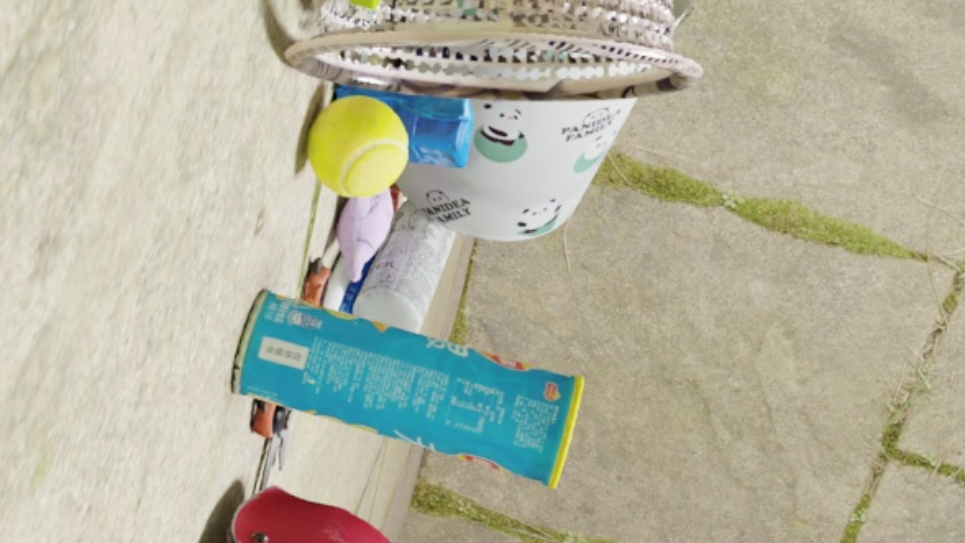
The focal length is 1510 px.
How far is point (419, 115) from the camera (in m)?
1.05
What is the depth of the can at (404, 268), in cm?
127.8
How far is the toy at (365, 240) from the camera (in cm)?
120.9
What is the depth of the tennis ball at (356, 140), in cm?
96.7
